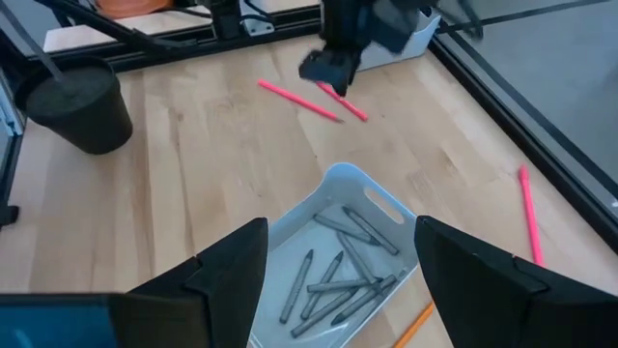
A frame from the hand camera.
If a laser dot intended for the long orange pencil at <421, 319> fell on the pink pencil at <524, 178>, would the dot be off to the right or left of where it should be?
right
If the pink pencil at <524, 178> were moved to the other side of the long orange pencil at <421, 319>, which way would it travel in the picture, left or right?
left
